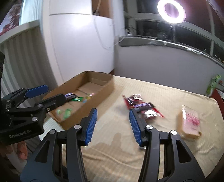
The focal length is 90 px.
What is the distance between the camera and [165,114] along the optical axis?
0.233m

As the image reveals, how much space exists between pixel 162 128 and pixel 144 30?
1493mm

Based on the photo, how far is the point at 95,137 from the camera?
196 mm

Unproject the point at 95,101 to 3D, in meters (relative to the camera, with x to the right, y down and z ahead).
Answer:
(-0.051, 0.038, 0.260)

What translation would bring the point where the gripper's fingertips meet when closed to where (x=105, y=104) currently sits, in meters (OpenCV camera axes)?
(-0.023, 0.017, 0.168)

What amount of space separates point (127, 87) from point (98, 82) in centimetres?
13.3

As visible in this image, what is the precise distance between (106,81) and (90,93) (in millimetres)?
84

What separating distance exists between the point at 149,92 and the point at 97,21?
1.875ft

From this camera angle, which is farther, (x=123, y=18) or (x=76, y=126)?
(x=123, y=18)

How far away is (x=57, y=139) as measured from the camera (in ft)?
0.186

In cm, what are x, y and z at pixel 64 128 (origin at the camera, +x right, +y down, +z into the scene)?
(-12.3, 10.2, 18.0)

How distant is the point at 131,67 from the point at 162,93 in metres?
0.562

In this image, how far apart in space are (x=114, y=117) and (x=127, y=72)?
702 mm

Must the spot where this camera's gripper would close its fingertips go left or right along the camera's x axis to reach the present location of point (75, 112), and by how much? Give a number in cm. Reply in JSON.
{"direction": "left", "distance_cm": 9.2}

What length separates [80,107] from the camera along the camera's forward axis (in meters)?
0.205

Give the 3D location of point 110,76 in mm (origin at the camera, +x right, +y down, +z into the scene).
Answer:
(-9, -49, 341)

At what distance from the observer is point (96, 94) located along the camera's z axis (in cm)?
25.0

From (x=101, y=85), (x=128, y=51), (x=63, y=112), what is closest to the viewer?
(x=63, y=112)

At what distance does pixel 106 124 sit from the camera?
22.9 cm

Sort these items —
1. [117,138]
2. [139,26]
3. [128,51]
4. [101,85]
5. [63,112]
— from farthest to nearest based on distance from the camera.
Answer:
[139,26]
[128,51]
[101,85]
[63,112]
[117,138]

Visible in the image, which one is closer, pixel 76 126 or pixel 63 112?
pixel 76 126

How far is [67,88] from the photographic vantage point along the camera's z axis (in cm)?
33.4

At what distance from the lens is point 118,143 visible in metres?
0.179

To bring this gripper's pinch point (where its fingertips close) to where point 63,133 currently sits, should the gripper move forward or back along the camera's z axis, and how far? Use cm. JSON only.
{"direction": "back", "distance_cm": 6.2}

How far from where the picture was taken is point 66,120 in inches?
6.96

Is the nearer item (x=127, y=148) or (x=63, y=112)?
(x=127, y=148)

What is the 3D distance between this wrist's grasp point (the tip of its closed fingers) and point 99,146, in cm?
11.8
